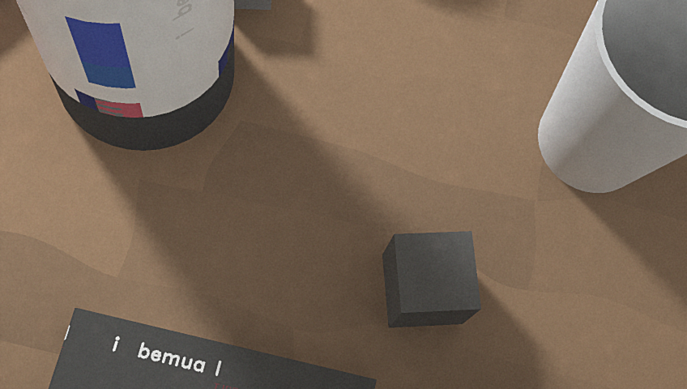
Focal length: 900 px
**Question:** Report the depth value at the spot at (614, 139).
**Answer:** 38.2 cm

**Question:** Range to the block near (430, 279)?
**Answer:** 39.2 cm

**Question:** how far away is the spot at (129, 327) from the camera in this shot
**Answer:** 38.4 cm

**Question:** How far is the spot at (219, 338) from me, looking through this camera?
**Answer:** 40.9 cm

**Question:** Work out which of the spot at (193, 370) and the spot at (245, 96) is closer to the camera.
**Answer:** the spot at (193, 370)

